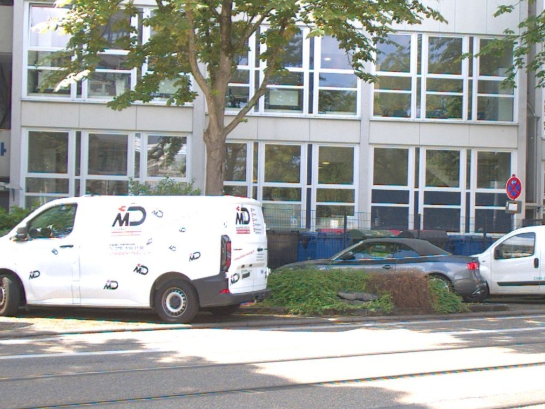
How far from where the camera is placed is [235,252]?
13532 mm

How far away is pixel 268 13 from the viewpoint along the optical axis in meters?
16.9

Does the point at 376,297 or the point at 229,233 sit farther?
the point at 376,297

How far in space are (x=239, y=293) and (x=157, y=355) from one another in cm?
413

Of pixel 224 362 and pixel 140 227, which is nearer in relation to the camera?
pixel 224 362

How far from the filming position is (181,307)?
44.7 feet

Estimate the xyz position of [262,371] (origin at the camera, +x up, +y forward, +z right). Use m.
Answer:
(-1.56, 8.57, -0.10)

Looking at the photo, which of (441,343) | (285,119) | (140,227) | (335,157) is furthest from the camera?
(335,157)

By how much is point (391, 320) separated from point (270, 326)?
2.25 m

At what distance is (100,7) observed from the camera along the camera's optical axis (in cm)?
1594

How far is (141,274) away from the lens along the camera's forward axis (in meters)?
13.8

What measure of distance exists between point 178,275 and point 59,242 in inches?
85.6

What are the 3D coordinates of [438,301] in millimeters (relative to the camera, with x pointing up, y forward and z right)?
(-1706, 15941, 3063)

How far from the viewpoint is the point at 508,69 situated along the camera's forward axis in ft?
85.5

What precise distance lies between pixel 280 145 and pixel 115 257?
52.1ft

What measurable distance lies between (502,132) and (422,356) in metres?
21.5

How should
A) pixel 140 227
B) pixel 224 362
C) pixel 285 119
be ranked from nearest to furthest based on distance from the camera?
pixel 224 362 < pixel 140 227 < pixel 285 119

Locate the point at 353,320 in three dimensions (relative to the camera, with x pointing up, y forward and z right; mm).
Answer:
(-1783, 14040, 1312)

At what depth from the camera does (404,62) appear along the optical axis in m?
34.0

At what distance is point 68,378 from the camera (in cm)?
797

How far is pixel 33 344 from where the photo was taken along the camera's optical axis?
1054 centimetres

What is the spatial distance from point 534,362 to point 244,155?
25.7 metres

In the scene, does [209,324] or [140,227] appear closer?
[209,324]
